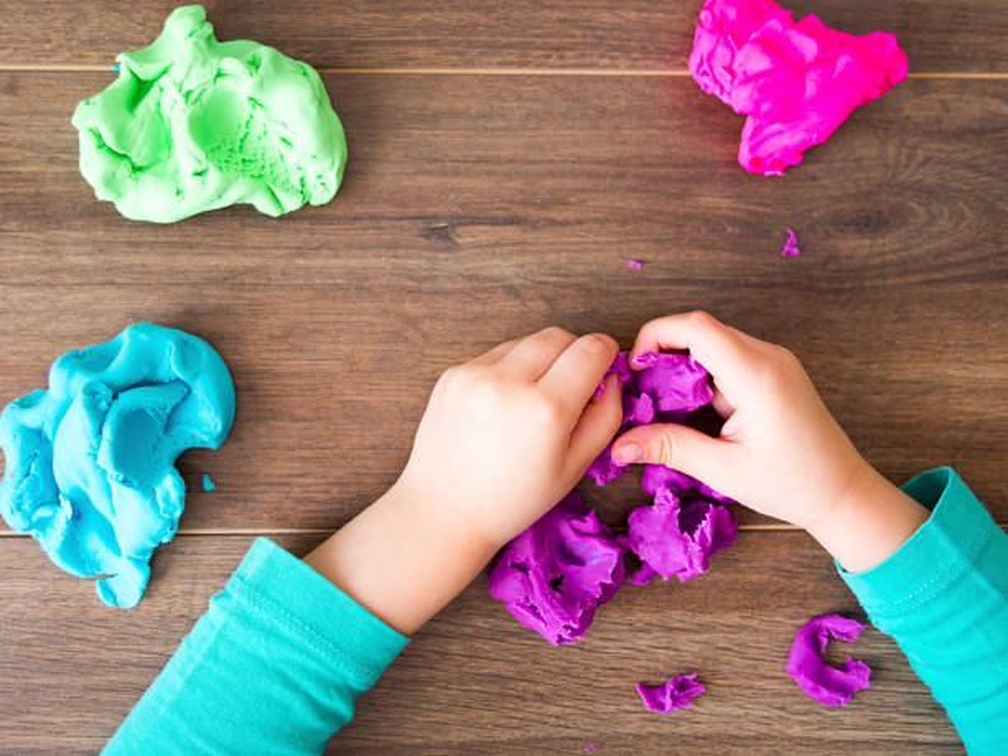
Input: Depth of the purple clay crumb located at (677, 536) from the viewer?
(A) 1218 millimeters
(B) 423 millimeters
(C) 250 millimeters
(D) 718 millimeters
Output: (B) 423 millimeters
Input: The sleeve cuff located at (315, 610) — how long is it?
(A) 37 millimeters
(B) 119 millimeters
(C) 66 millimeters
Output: (C) 66 millimeters
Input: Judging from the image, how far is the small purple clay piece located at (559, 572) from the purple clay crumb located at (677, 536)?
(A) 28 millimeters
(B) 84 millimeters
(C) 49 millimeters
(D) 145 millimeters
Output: (C) 49 millimeters
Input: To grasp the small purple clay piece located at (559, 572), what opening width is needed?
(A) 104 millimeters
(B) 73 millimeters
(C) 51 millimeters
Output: (C) 51 millimeters
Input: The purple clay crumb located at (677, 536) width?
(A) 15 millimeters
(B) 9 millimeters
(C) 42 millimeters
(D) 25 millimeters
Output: (C) 42 millimeters
